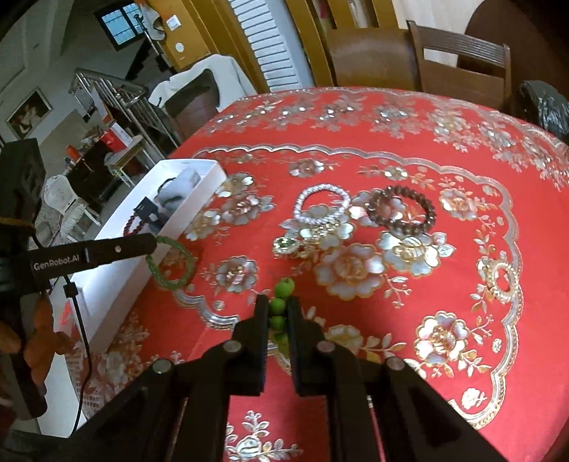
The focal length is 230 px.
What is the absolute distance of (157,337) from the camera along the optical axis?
0.677 feet

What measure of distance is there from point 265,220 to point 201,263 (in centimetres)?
9.1

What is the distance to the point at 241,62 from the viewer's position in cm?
89.3

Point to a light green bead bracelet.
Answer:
(283,289)

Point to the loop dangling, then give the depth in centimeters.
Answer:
[171, 265], 26.7 centimeters

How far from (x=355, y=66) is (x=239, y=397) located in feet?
3.38

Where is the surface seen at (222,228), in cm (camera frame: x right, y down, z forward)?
(-7.7, -0.4, 27.6)

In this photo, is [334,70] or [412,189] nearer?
[412,189]

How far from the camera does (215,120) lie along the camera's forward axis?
561 millimetres

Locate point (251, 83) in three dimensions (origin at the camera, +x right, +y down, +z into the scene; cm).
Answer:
(-15.6, -75.6, 97.0)

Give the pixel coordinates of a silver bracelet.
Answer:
[323,206]

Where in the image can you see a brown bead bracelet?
(400, 213)

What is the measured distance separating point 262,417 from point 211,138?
20.61 inches

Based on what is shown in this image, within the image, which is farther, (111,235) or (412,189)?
(111,235)

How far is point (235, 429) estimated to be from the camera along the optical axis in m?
0.13

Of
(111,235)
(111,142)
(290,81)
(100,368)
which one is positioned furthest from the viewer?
(111,142)

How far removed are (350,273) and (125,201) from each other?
17.20 inches

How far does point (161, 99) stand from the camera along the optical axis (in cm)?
91.2

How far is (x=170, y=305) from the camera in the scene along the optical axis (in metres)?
0.23

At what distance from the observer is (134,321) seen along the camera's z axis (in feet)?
0.75

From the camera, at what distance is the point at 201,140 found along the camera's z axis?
1.617 feet
